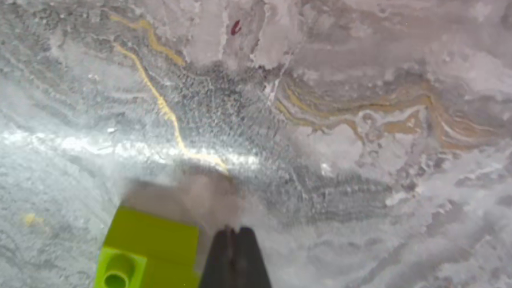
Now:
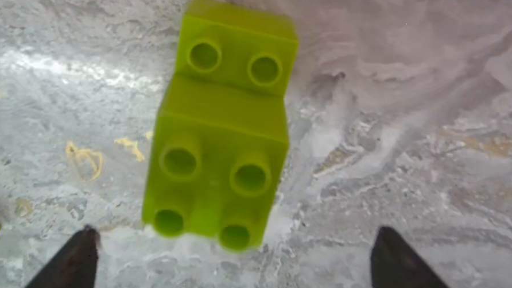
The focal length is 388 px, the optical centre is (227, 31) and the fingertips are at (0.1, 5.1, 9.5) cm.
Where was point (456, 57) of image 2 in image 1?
[335, 286]
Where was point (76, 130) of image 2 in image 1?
out of view
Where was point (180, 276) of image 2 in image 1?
out of view
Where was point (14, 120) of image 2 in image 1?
out of view
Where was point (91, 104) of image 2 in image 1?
out of view
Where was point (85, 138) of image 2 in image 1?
out of view
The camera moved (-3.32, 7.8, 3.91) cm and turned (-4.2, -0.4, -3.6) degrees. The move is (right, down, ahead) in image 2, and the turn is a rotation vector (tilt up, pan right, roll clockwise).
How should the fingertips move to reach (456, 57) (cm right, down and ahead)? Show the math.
Match in image 1: (335, 286)
Lens distortion: small, but non-square pixels can throw off triangulation
Estimated depth ~ 12.2 cm
Right of the camera = (x - centre x) * depth / focal length = (456 - 227) * 12.2 / 388 = 7.2 cm
Down from the camera = (y - centre y) * depth / focal length = (57 - 31) * 12.2 / 388 = 0.8 cm
From the fingertips = (right, down, depth) - fingertips = (7.2, 0.8, 12.2) - (0.1, 5.1, 9.5) = (7.1, -4.3, 2.7) cm
Would closing now pinch that exact spot? no
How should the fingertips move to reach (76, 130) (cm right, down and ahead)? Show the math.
Match in image 1: out of view, so can't triangulate
Estimated depth ~ 13.8 cm
Right of the camera ~ -5.4 cm
Down from the camera ~ 3.3 cm
From the fingertips = (right, down, depth) - fingertips = (-5.4, 3.3, 13.8) - (0.1, 5.1, 9.5) = (-5.5, -1.8, 4.3) cm
Would closing now pinch that exact spot? no
